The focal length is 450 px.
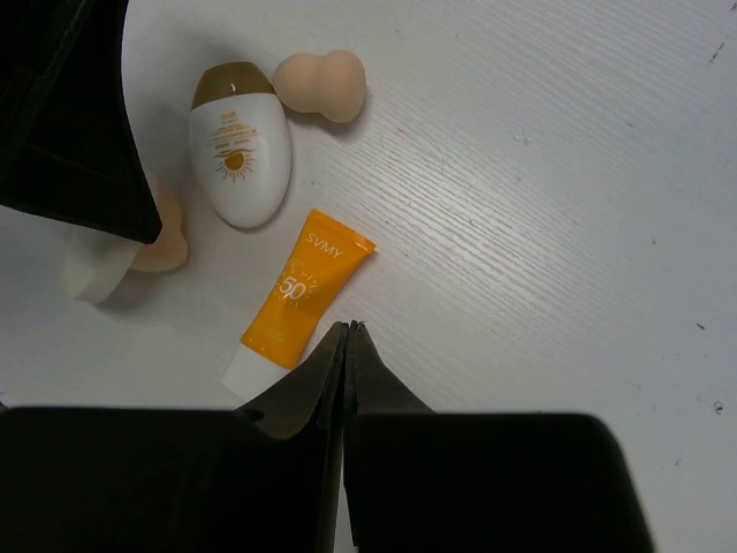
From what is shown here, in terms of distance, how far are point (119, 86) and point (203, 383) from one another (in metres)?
0.174

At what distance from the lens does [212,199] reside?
0.272m

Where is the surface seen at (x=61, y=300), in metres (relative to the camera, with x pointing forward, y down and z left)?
(0.300, 0.011, 0.206)

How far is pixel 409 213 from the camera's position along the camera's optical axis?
27.0 cm

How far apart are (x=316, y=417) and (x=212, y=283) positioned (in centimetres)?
22.9

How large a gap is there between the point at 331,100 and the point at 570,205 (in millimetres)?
149

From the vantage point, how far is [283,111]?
276 mm

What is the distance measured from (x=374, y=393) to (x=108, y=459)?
6.0 cm

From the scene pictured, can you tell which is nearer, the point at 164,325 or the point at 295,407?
the point at 295,407

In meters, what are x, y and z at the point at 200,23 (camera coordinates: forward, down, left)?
(0.300, -0.175, 0.113)

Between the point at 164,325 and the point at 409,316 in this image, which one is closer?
the point at 409,316

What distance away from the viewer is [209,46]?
298mm

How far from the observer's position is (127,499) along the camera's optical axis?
29mm

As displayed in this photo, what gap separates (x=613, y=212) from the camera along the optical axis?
254 millimetres

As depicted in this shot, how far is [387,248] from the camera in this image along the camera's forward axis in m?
0.271

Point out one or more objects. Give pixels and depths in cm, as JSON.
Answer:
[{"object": "orange white-capped tube", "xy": [295, 302], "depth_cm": 25.2}, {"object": "beige sponge", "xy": [323, 83], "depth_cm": 24.9}, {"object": "gold cap", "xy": [232, 81], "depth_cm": 26.9}]

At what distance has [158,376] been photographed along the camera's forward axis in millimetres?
285

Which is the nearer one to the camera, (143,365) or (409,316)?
(409,316)
